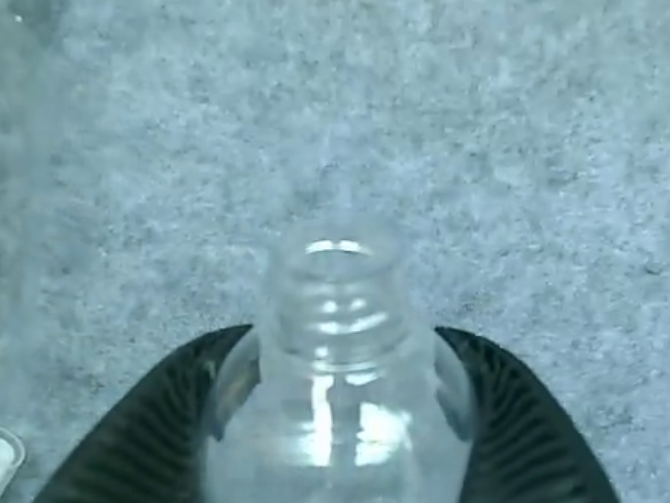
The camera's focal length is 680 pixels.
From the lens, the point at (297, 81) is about 6.8 inches away.
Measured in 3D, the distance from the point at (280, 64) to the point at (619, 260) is 4.2 inches.
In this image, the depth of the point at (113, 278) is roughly 7.5 inches.
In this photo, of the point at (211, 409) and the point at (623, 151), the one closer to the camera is the point at (211, 409).
